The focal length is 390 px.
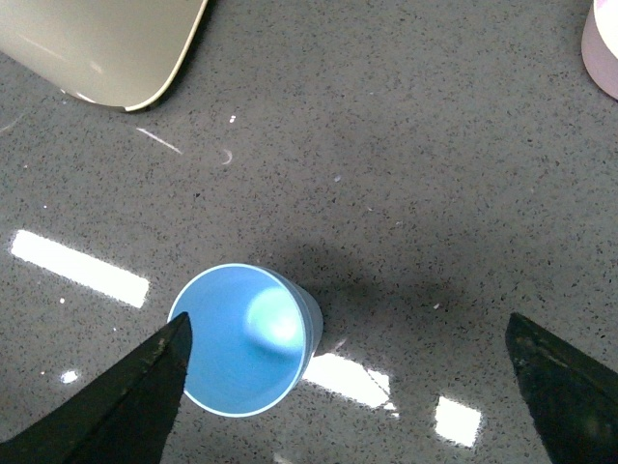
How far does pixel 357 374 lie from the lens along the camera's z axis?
271 mm

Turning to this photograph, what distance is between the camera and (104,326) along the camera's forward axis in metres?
0.32

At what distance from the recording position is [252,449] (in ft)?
0.91

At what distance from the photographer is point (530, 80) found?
0.28 meters

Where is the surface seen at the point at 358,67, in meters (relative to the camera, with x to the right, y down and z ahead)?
(0.040, -0.137, 0.310)

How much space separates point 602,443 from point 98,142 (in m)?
0.40

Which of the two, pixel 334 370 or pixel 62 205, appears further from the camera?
pixel 62 205

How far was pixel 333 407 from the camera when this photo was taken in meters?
0.27

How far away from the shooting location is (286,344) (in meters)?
0.28

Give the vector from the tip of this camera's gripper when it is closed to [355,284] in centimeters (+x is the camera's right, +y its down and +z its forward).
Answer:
(2.6, 1.3, 18.2)

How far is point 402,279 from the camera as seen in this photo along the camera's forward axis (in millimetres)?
275

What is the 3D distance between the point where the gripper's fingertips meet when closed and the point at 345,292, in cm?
18.4

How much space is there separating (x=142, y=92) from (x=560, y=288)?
1.152 feet

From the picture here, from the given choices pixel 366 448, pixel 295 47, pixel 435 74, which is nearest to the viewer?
pixel 366 448

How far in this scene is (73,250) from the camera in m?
0.34

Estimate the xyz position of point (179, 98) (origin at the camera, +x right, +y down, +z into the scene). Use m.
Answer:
(-0.117, -0.125, 0.344)

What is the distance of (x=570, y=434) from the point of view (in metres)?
0.08

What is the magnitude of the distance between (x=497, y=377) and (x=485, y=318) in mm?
38

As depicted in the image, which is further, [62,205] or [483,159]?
[62,205]

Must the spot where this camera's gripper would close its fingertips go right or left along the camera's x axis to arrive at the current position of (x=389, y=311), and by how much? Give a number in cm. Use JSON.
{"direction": "right", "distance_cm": 4.9}

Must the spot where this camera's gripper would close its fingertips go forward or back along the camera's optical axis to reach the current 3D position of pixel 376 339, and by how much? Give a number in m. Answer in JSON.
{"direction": "forward", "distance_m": 0.172}

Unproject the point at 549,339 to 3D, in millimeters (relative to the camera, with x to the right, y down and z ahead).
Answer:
(54, 23, 86)

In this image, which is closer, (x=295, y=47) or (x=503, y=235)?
(x=503, y=235)

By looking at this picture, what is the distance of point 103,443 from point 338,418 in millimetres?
232

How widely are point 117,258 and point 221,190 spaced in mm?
109

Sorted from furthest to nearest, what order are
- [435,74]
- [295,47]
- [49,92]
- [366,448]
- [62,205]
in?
1. [49,92]
2. [62,205]
3. [295,47]
4. [435,74]
5. [366,448]

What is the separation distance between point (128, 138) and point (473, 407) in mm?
352
